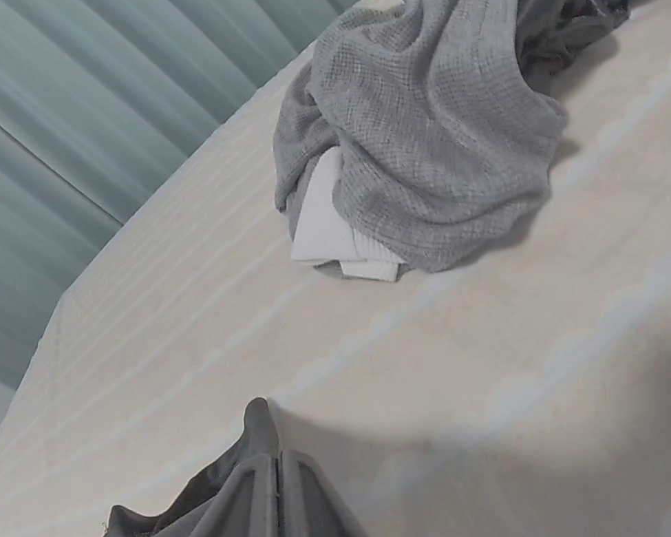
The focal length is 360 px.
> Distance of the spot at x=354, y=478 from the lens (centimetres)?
About 15.6 centimetres.
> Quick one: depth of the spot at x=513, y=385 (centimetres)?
About 14.3 centimetres.
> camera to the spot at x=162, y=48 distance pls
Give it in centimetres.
About 104.4 centimetres.
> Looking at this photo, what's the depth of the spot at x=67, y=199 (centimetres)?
About 123.1 centimetres.
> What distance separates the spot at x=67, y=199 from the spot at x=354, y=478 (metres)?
About 1.610 metres.
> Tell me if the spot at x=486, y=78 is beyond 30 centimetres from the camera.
No.
